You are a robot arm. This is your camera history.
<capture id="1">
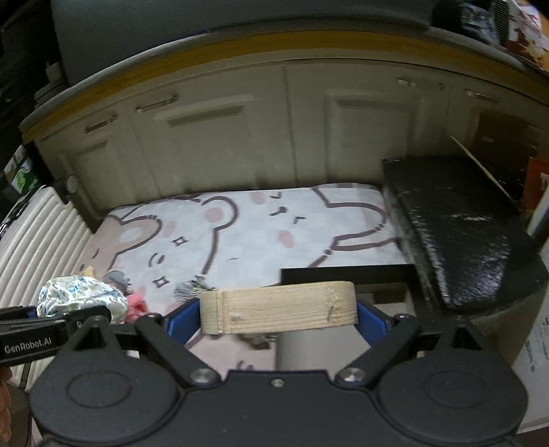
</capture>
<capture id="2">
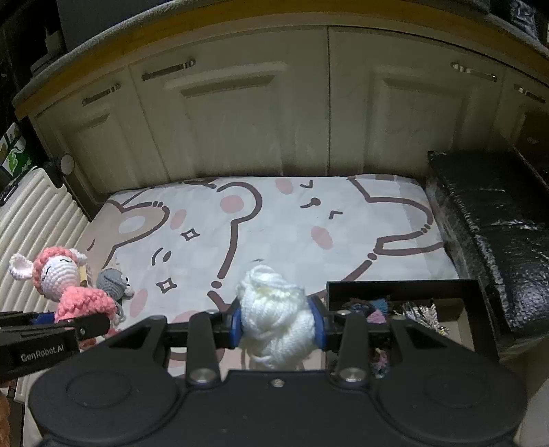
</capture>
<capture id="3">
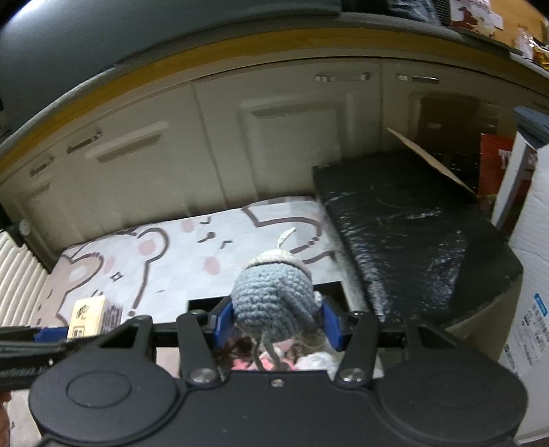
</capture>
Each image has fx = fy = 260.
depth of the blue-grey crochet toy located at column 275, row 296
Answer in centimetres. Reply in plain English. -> The depth of the blue-grey crochet toy located at column 275, row 296 is 11.6 cm.
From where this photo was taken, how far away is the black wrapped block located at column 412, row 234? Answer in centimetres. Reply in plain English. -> The depth of the black wrapped block located at column 412, row 234 is 31.2 cm.
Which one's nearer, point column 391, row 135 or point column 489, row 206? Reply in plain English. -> Of point column 391, row 135 and point column 489, row 206, nearest the camera position is point column 489, row 206.
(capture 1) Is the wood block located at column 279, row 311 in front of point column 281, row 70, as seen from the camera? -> yes
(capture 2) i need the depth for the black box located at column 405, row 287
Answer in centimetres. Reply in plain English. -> Measured from the camera, the black box located at column 405, row 287 is 25.9 cm away.
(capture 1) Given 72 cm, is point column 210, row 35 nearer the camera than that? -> yes
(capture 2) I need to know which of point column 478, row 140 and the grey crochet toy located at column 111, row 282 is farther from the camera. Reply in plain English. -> Between point column 478, row 140 and the grey crochet toy located at column 111, row 282, the more distant from the lens is point column 478, row 140.
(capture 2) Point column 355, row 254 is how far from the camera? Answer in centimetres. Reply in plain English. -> From the lens, point column 355, row 254 is about 35.9 cm away.
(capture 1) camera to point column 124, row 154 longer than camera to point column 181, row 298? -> yes
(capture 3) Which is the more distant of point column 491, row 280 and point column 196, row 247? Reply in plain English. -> Of point column 491, row 280 and point column 196, row 247, the one farther from the camera is point column 196, row 247.
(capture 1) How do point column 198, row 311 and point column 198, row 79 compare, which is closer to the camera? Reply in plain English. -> Depth-wise, of point column 198, row 311 and point column 198, row 79, the nearer is point column 198, row 311.
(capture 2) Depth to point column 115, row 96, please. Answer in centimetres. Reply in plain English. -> Looking through the camera, point column 115, row 96 is about 35.8 cm away.
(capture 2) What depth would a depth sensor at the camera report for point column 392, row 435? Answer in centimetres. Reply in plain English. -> In camera coordinates, point column 392, row 435 has a depth of 3.5 cm.
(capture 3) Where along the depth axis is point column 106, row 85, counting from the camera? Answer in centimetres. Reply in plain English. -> The photo places point column 106, row 85 at a depth of 30.2 cm.
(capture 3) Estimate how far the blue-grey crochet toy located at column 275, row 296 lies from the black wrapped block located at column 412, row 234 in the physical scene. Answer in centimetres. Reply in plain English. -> The straight-line distance between the black wrapped block located at column 412, row 234 and the blue-grey crochet toy located at column 275, row 296 is 26.8 cm.
